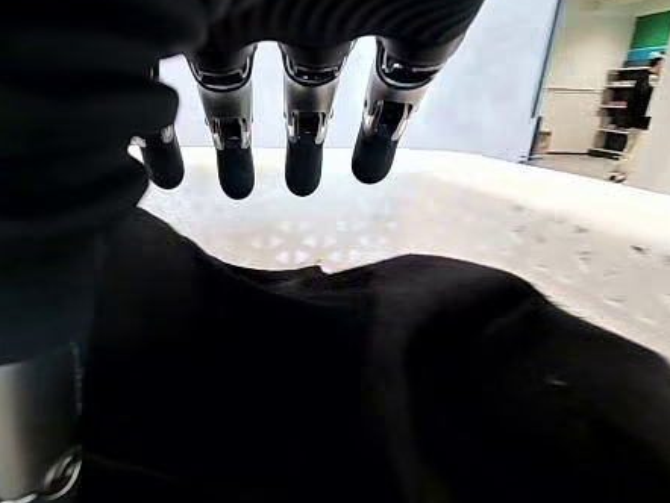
**How far away from the viewer does the point at (x=660, y=232) sit? Tell me briefly.**
About 18.3 cm from the camera.

**From the camera, how far is the point at (x=67, y=490)? Tell me briefly.**
Maybe 6.7 cm.

**Is the gap between the camera and the point at (x=296, y=46) smaller than 10 cm? Yes or no?**
yes

**farther from camera: the point at (x=28, y=459) or the point at (x=106, y=247)? Answer in a sentence.**
The point at (x=106, y=247) lies farther out.

**Please tell me the depth of the point at (x=564, y=253) as seen from the camera. Answer in a sentence.**
I'd estimate 20.5 cm.

**Give the depth of the point at (x=306, y=5) relative to the camera. Tell me briefly.**
7.4 cm from the camera.

